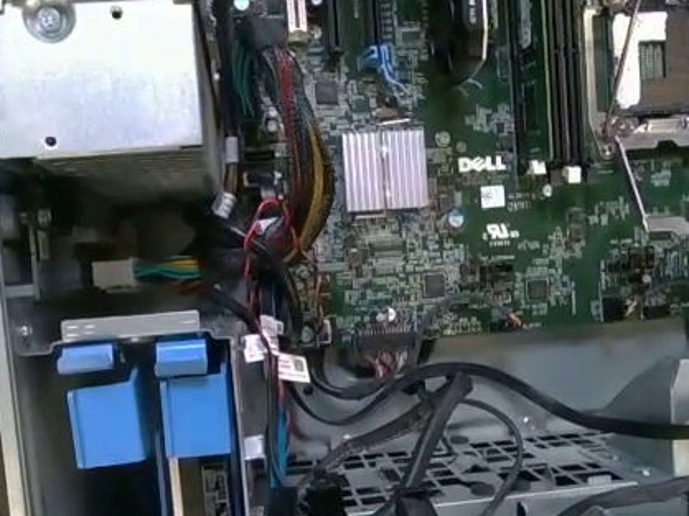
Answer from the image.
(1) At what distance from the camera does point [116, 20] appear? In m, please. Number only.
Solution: 0.197
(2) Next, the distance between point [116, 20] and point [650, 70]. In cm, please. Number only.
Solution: 30.1
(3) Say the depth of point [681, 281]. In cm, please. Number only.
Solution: 38.4
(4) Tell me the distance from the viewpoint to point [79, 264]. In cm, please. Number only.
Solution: 21.9
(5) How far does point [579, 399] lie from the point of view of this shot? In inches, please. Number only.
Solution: 15.2
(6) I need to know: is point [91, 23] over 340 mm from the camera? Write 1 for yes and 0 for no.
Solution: 0
